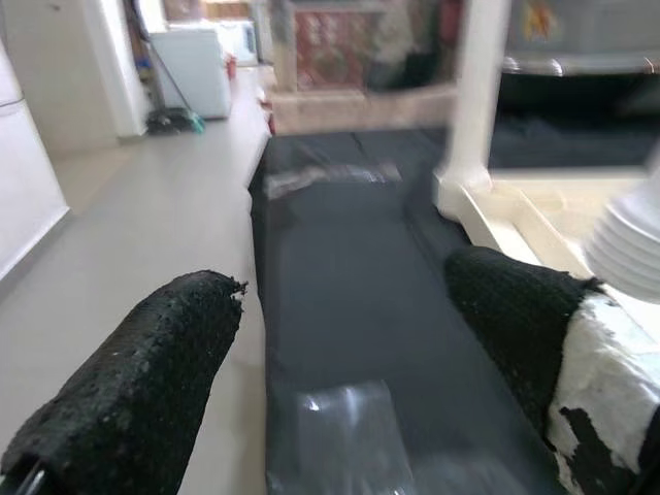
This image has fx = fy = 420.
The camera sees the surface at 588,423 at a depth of sixty-four millimetres.
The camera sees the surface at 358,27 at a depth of nine hundred ninety-eight millimetres.
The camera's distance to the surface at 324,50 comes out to one thousand sixteen millimetres.
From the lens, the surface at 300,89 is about one thousand sixty-two millimetres away.
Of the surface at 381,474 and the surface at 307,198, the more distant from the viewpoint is the surface at 307,198.
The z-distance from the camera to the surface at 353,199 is four hundred ninety-four millimetres.
